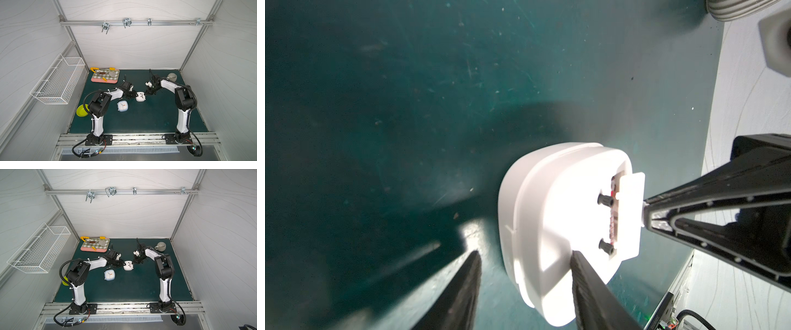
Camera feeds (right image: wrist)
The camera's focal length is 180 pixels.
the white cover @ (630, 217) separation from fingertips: 2.9 in
